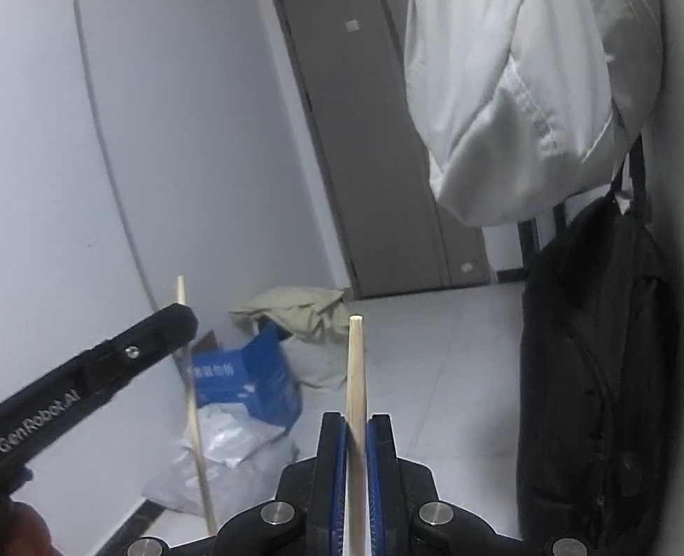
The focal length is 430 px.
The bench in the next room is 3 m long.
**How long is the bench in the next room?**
3 m long

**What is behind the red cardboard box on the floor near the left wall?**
The cardboard box near the left wall is blue, not red.

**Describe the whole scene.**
The view looks across a pale-floored room towards a grey-brown door, with light walls on the left. Gripper jaws and a second dark device are in the foreground, and a box, plastic bags and some fabric lie by the wall. On the right, something pale and puffy hangs above a dark item with straps.

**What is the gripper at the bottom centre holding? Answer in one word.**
Chopstick

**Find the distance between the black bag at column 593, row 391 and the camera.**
~27.8 centimeters

